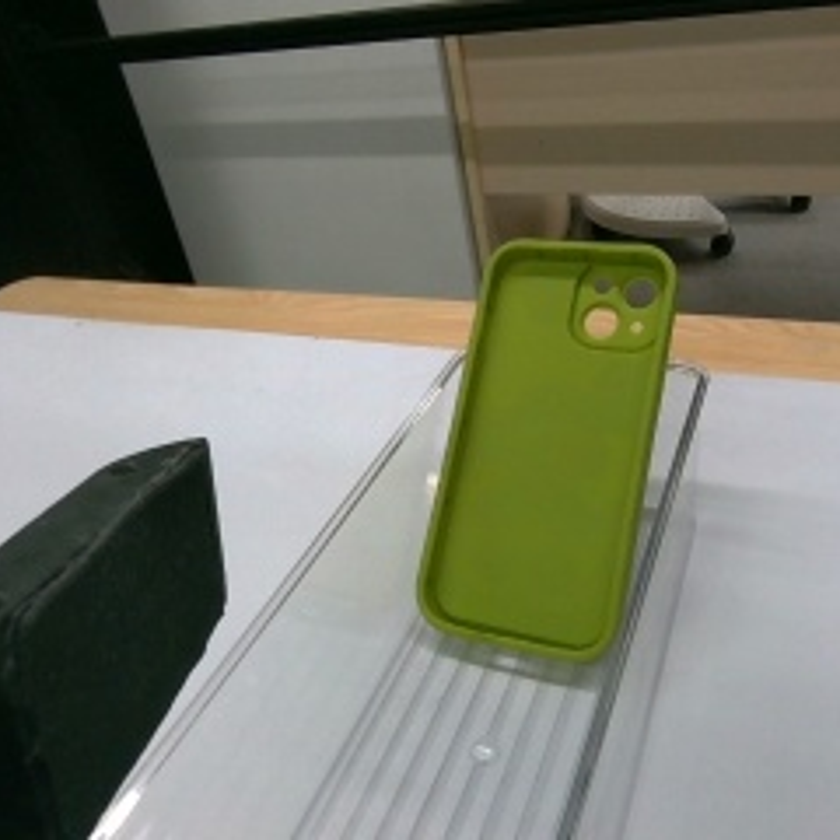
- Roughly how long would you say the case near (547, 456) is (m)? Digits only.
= 0.154
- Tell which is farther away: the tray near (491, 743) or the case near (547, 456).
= case
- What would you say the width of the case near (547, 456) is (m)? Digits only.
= 0.076
